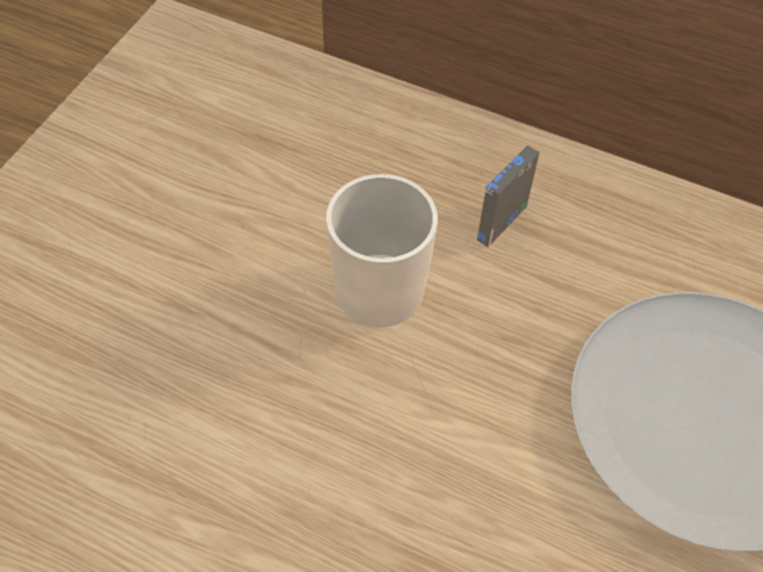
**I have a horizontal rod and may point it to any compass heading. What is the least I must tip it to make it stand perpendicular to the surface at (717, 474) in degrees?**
90°

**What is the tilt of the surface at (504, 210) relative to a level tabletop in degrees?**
90°

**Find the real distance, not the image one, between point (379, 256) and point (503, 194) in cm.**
10.0 centimetres

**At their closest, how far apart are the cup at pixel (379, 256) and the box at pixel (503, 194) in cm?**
4.9 centimetres

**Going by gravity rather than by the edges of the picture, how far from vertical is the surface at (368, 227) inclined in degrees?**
3°

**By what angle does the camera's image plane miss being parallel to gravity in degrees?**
56°

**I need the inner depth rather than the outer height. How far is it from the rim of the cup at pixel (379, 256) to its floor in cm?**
8.1 centimetres

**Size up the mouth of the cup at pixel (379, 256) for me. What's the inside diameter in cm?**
6.5 centimetres

